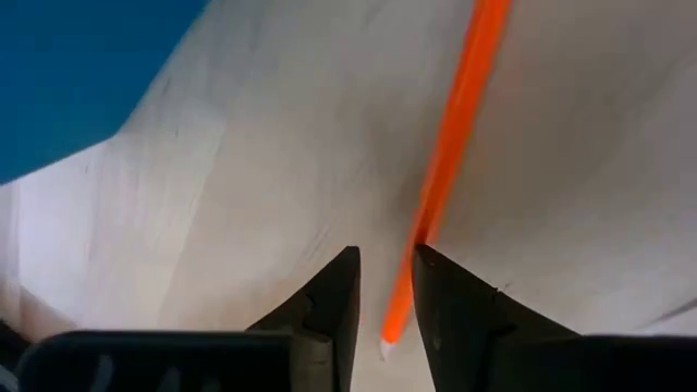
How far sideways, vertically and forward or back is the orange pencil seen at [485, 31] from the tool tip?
Right by 23 mm, up by 65 mm, forward by 0 mm.
